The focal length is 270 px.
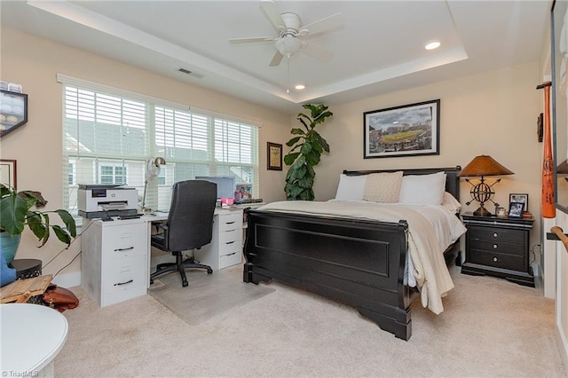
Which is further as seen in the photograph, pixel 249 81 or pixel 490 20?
pixel 249 81

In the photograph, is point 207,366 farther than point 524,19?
No

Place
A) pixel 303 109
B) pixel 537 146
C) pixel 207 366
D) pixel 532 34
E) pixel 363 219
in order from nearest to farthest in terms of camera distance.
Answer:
pixel 207 366
pixel 363 219
pixel 532 34
pixel 537 146
pixel 303 109

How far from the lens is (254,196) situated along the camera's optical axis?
15.7ft

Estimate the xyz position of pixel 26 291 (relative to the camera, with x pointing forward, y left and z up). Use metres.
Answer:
(1.58, 1.50, -0.60)

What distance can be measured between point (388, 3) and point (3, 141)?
3555mm

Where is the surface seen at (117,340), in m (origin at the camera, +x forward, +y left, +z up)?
(1.83, 1.12, -1.02)

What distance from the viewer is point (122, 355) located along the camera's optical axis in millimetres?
1668

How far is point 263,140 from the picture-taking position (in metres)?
4.87

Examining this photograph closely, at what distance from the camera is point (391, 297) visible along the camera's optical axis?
1.89m

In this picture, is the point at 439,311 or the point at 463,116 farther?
the point at 463,116

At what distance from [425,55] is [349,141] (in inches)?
67.2

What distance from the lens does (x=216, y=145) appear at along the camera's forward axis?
4.18 metres

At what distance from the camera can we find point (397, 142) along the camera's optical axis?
4086mm

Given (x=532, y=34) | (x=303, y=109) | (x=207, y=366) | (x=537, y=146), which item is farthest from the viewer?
(x=303, y=109)

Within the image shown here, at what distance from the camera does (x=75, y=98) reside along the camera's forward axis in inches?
111

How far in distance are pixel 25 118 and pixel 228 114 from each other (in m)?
2.39

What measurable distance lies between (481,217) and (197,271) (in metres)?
3.31

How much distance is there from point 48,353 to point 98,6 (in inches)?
107

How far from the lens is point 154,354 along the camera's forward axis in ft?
5.51

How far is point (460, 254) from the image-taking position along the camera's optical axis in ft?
11.5

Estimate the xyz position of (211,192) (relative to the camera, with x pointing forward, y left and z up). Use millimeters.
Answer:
(2945, 784, -43)

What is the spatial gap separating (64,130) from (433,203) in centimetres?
409
